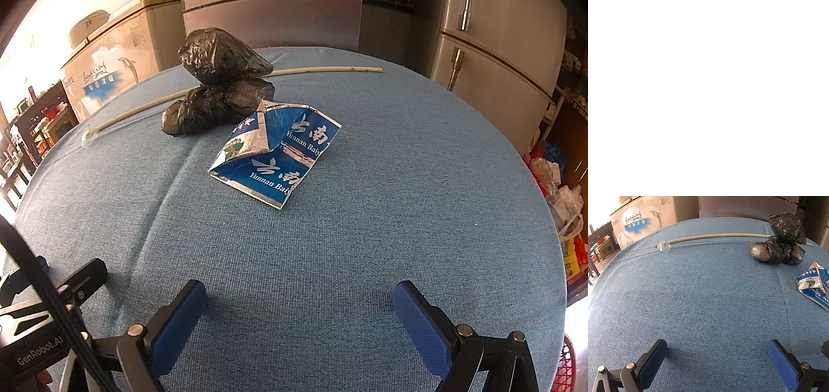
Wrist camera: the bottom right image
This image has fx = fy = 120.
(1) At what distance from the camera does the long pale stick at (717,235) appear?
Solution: 0.282 metres
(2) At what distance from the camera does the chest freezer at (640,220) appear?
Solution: 0.831 metres
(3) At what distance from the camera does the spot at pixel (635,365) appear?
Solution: 0.059 metres
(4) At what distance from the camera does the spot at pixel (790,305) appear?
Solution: 0.131 metres
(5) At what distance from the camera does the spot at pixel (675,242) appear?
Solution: 0.276 metres
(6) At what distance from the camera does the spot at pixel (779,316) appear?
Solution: 0.123 metres
